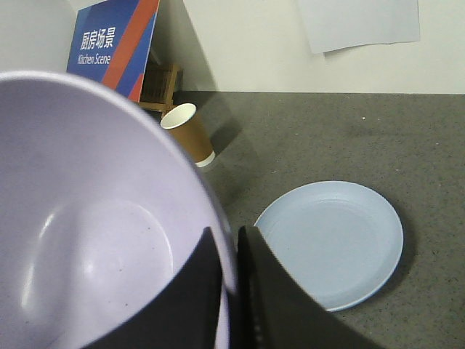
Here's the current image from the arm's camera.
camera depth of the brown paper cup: 749 mm
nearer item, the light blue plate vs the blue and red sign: the light blue plate
